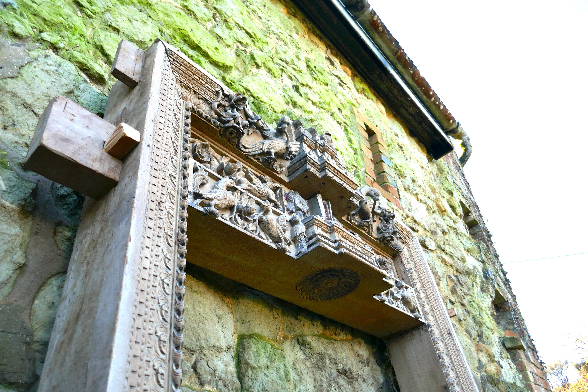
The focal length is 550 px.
[request] Quick one: depth of the carved bird figure at pixel (275, 143) in cm? Tell me briefly.
[reply] The camera is 169 cm from the carved bird figure at pixel (275, 143).
[request] The carved rosette medallion length in cm? Tell me briefly.
[reply] Probably 19 cm.
[request] If I drew a straight line from the carved rosette medallion at pixel (327, 284) to the carved bird figure at pixel (275, 143), how long would it be in cm? Tell me briefly.
[reply] Estimated: 45 cm.
